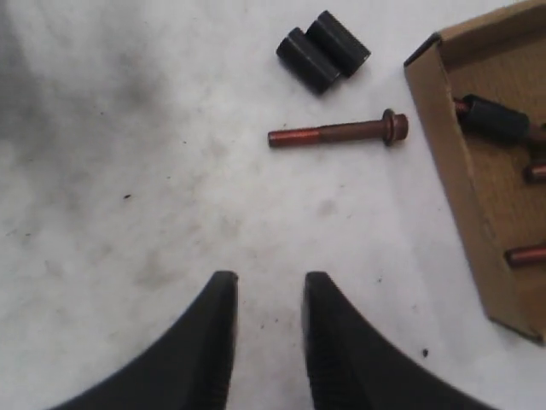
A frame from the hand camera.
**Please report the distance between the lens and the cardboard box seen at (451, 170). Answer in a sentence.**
The cardboard box seen at (451, 170) is at a depth of 8.8 inches.

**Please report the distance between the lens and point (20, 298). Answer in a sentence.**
Point (20, 298) is at a depth of 8.2 inches.

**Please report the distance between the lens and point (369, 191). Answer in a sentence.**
Point (369, 191) is at a depth of 9.2 inches.

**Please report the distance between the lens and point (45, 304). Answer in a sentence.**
Point (45, 304) is at a depth of 8.3 inches.

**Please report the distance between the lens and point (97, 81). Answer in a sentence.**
Point (97, 81) is at a depth of 8.7 inches.

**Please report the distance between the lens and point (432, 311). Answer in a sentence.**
Point (432, 311) is at a depth of 9.2 inches.

